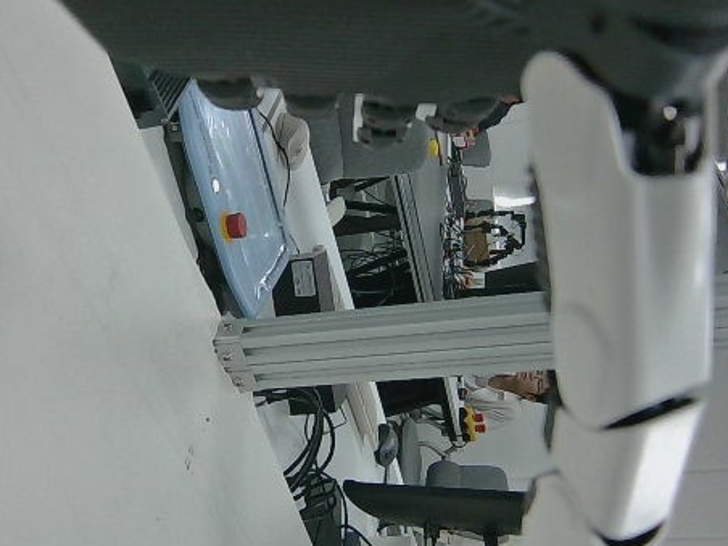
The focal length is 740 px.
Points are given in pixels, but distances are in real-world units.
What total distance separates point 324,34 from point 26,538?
38.9cm

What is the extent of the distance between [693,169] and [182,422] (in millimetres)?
533

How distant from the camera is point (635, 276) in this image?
96 mm

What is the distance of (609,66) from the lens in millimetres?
82

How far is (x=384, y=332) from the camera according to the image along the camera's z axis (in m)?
0.639

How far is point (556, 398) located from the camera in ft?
0.418

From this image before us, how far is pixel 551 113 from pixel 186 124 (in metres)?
0.665

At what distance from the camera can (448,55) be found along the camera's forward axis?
9.0 cm

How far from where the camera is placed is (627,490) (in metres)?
0.120

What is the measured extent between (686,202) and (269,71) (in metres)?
0.052

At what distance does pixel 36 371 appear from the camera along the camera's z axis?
16.18 inches

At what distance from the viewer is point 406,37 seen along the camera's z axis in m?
0.087

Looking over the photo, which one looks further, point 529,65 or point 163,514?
point 163,514

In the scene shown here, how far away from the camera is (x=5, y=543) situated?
372 millimetres

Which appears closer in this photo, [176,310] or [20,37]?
[20,37]

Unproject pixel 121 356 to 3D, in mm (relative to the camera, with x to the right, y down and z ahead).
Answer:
(-166, 57, 499)

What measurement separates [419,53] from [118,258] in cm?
45.5

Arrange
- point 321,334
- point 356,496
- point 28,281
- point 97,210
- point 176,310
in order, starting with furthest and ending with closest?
point 356,496 > point 321,334 > point 176,310 > point 97,210 > point 28,281

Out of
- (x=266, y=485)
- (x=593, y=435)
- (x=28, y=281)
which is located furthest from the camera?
(x=266, y=485)

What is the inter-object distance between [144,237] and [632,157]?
49.9 centimetres

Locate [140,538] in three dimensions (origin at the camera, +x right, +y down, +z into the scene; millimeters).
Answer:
(-152, 181, 496)

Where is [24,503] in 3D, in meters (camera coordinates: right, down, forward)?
(-0.183, 0.125, 0.390)

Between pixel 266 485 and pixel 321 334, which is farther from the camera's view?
pixel 266 485
